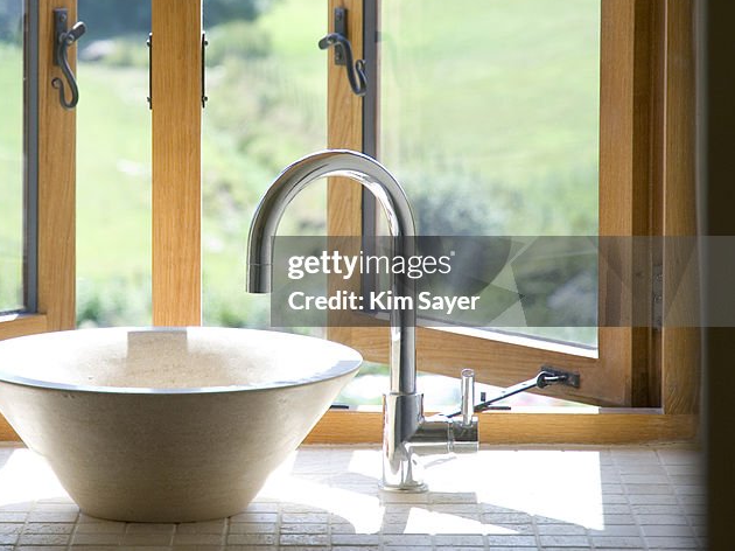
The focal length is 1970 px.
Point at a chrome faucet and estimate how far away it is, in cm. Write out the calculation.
Location: (404, 391)
Opposite edges: (306, 157), (425, 487)
Apparent span = sqrt((425 - 306)**2 + (487 - 157)**2) = 351 px
Physical span ~ 37.7 cm
Distance from the camera = focal length * physical span / apparent span = 1970 * 37.7 / 351 = 211.6 cm
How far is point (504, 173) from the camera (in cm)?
237.8
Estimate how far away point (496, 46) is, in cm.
237.6
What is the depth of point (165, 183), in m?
2.381
